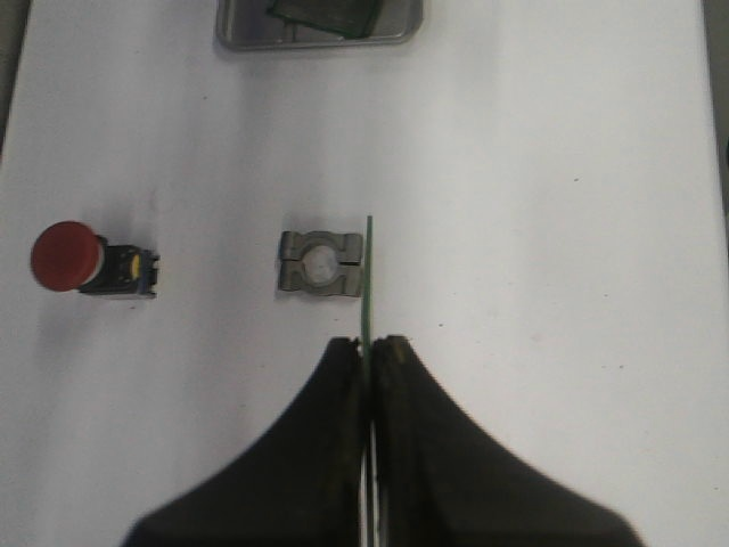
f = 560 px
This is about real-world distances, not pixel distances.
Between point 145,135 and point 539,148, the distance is 268 mm.
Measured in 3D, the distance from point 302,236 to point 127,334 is 131 mm.
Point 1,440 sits 360 mm from the camera.
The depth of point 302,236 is 353 mm.
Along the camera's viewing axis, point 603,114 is 354 mm out.
